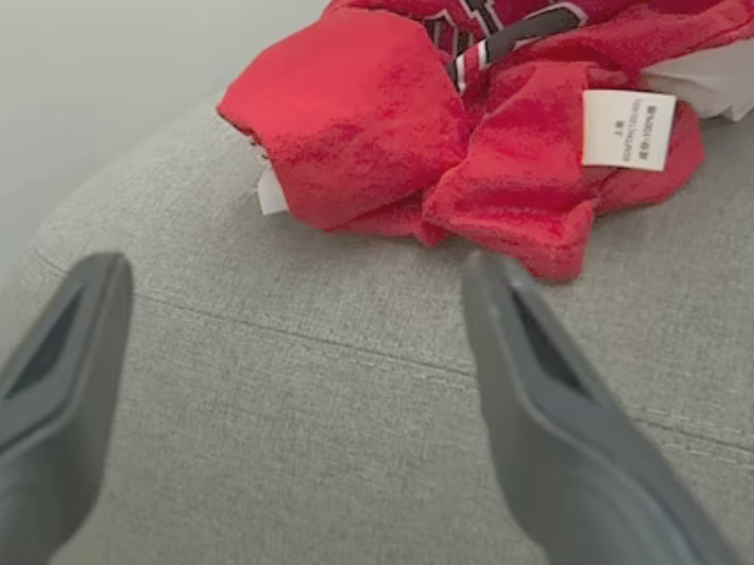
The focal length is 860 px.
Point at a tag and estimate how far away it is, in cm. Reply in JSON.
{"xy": [625, 129], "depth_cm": 28.0}
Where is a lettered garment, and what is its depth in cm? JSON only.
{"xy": [484, 120], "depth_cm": 32.2}
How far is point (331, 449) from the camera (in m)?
0.301
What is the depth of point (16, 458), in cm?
7.5
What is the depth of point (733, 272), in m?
0.286
